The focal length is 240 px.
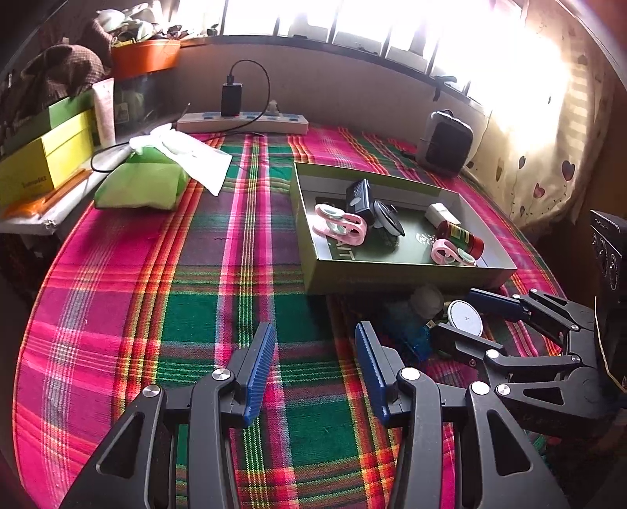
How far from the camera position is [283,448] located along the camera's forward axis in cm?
10.2

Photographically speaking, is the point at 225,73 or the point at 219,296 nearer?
the point at 219,296

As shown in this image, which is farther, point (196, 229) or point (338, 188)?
point (338, 188)

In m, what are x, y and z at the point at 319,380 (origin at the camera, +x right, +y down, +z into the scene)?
(0.004, 0.068, 0.133)

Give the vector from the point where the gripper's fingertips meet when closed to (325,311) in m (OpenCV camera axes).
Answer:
(0.009, -0.003, 0.037)

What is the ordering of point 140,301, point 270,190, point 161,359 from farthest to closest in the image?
point 270,190, point 140,301, point 161,359

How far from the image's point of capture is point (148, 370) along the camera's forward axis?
0.111 m

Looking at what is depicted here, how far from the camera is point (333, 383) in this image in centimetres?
13.3

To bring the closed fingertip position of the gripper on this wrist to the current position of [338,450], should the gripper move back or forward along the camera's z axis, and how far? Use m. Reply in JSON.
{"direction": "back", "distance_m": 0.025}

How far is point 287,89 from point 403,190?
0.443 m

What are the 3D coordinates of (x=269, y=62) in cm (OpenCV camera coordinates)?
(-10.8, -50.5, 43.2)

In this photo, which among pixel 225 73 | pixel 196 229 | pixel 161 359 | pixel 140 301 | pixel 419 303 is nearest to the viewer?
pixel 161 359

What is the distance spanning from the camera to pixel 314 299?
0.173 metres

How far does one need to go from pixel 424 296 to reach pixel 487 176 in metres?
0.689

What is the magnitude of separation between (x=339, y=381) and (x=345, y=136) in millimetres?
504

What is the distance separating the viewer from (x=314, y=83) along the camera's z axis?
1.575 ft

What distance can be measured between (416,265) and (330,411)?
114mm

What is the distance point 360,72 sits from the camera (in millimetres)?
460

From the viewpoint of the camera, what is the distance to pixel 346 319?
167 mm

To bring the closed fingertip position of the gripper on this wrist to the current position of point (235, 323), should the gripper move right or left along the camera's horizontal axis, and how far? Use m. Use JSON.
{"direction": "left", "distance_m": 0.050}

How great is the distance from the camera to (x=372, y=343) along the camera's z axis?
0.320 ft

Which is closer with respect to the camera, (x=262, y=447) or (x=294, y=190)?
(x=262, y=447)

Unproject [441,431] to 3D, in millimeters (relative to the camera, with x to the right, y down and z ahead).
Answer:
(36, 46, 49)

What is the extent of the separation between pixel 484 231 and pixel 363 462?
0.960ft

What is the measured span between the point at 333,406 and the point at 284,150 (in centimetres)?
34.0

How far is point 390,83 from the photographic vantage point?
1.564ft

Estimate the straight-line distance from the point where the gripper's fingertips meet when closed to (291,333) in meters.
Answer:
0.026
